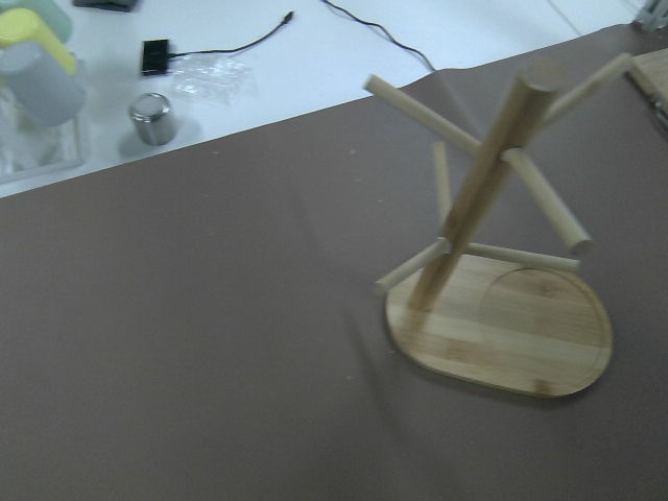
Judging from the image, how far is the small metal cap at (x=152, y=116) from the rack at (x=475, y=198)? -> Around 519 millimeters
The small metal cap at (x=152, y=116) — depth? -> Around 673 millimeters
Which of the surface at (x=470, y=220) and the surface at (x=132, y=302) is at the front, depth-wise? -> The surface at (x=470, y=220)
How much more depth does the surface at (x=85, y=36) have than the rack at (x=475, y=198)? -> Around 499 millimeters
Estimate the distance that separates the surface at (x=328, y=201) and the surface at (x=496, y=151). -> Around 288 millimeters
